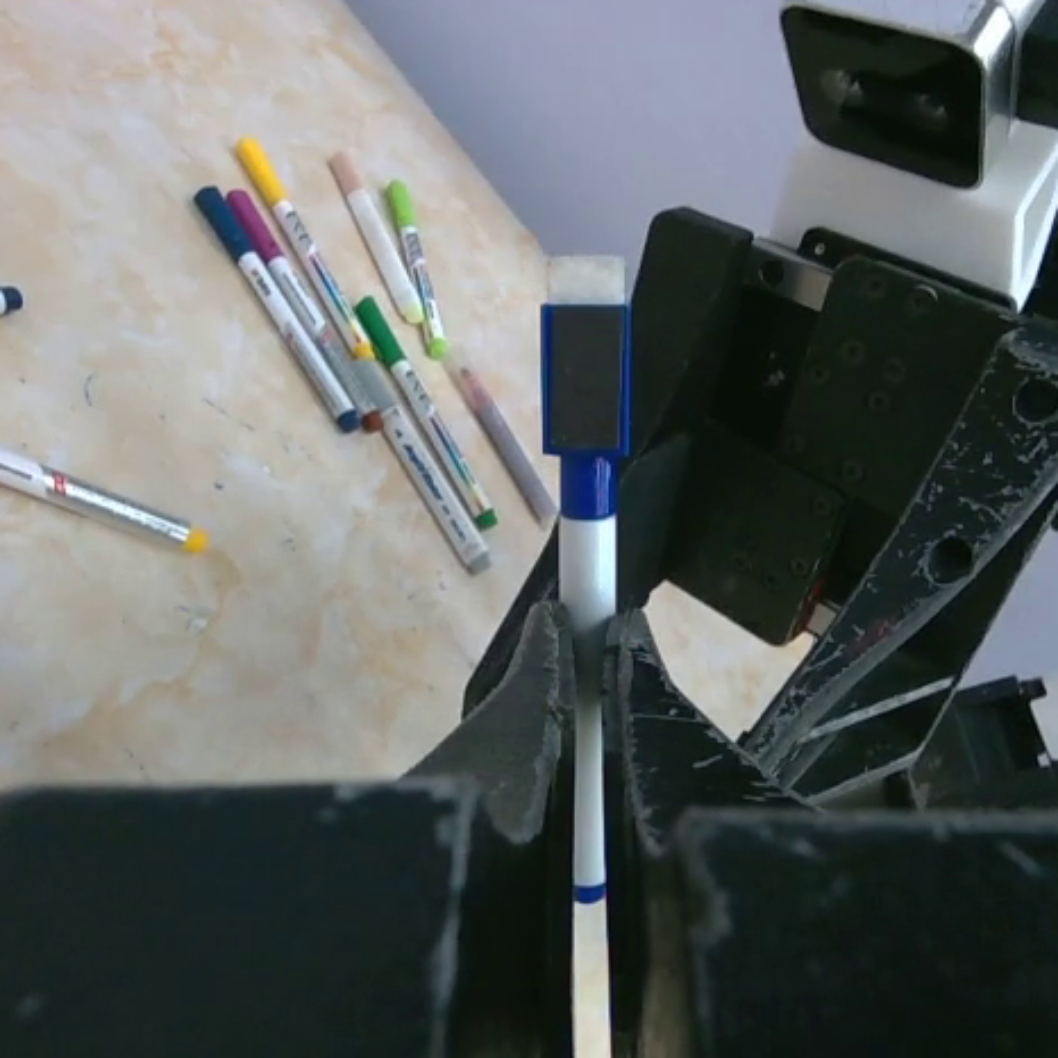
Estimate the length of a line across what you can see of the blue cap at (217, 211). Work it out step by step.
Physical span ≈ 3.7 cm
Opposite edges: (203, 190), (244, 252)
Span in the image = √((244 - 203)² + (252 - 190)²) = 74 px
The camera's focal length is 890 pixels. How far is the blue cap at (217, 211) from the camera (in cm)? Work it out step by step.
Depth = focal length × physical span / span in the image = 890 × 3.7 / 74 = 44.5 cm
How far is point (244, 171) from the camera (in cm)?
46.9
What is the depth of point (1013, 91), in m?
0.16
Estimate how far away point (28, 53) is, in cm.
40.2
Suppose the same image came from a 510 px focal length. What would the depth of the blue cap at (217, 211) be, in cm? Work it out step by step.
Depth = focal length × physical span / span in the image = 510 × 3.7 / 74 = 25.5 cm
